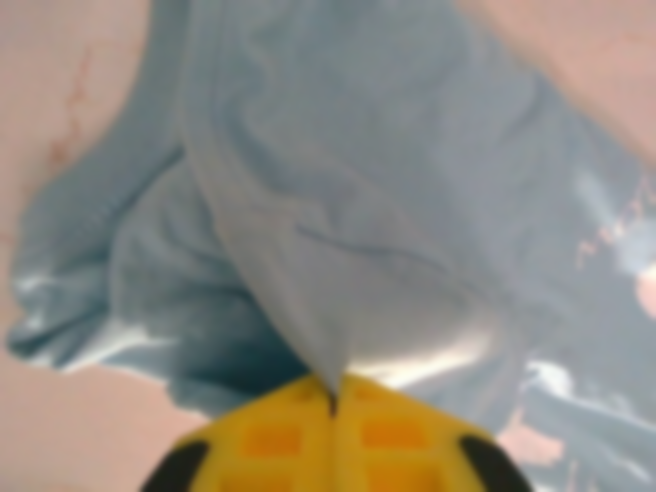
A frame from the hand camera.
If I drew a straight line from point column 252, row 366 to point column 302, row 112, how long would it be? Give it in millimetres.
113 mm.
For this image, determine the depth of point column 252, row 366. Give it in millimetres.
184 mm.
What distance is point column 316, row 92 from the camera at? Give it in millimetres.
153 mm.
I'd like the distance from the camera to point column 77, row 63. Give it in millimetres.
141 mm.
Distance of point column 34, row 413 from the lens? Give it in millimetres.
199 mm.
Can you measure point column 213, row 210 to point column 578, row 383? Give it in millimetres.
242 mm.
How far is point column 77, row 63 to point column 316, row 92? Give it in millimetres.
85 mm.
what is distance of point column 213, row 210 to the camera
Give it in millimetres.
150 mm.
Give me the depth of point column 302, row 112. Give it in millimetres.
153 mm.
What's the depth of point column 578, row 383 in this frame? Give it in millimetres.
248 mm.
